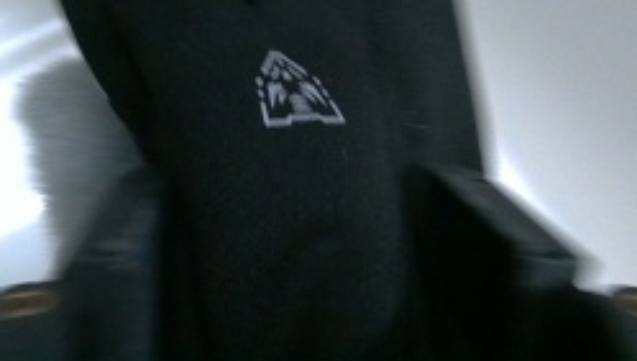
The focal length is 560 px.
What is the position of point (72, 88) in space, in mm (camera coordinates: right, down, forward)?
(-86, -32, 186)

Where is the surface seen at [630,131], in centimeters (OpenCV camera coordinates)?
(12.2, -1.9, 23.5)

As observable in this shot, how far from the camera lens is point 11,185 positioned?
0.172 meters

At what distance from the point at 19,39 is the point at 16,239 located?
7.0cm

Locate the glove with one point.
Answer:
[272,183]

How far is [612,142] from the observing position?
23.5 centimetres

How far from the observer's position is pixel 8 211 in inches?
6.69

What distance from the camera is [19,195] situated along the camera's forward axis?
0.564 feet

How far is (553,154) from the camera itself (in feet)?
0.759

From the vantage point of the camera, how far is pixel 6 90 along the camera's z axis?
0.582ft

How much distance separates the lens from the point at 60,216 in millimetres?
174

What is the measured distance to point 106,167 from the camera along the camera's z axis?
0.597ft

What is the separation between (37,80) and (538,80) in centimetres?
19.3

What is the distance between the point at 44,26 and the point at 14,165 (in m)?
0.052
